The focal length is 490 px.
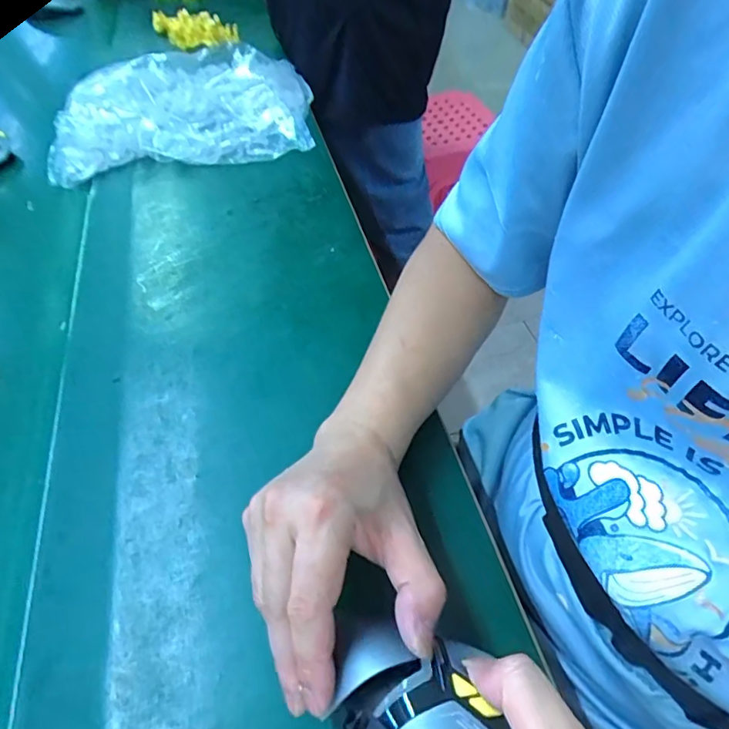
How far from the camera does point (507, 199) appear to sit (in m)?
0.303

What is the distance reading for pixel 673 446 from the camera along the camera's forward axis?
26.0cm

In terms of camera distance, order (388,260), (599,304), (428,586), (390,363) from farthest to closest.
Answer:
1. (388,260)
2. (390,363)
3. (599,304)
4. (428,586)

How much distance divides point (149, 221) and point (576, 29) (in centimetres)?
48.3

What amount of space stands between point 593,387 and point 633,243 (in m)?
0.090

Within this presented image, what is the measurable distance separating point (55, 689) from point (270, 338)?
0.932ft

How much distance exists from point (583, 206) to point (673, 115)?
0.056 metres

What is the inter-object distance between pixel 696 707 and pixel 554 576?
0.099 m

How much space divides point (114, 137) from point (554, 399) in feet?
2.186

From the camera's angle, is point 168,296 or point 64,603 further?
point 168,296

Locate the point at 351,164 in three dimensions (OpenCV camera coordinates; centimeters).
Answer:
(-2.4, -35.1, 85.6)

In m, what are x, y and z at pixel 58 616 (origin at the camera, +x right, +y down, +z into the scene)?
(-0.192, 0.158, 0.307)

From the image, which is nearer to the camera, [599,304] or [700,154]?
[700,154]

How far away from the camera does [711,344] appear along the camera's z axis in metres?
0.208

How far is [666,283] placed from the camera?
222 millimetres

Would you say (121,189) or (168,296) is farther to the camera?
(121,189)

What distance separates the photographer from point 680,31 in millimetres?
196

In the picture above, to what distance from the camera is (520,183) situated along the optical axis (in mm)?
286

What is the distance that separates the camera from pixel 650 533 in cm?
27.0

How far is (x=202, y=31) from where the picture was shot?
0.984 meters

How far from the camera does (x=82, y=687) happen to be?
284 mm

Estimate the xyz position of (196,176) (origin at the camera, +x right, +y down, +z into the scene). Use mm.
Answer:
(-218, -243, 632)

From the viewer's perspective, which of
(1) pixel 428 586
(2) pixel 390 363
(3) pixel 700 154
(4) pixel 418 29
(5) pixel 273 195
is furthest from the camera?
(4) pixel 418 29
